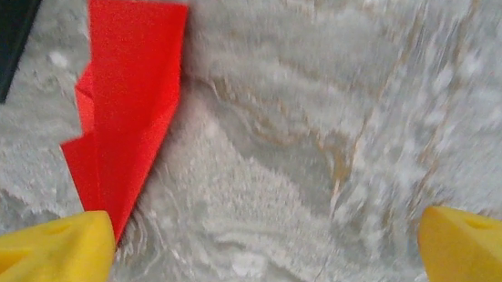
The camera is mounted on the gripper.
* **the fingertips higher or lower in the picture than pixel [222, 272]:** higher
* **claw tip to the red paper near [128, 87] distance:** 19.7 centimetres
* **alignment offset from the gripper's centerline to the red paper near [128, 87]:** left by 9.8 centimetres, then down by 3.6 centimetres
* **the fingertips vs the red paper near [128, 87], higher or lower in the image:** lower
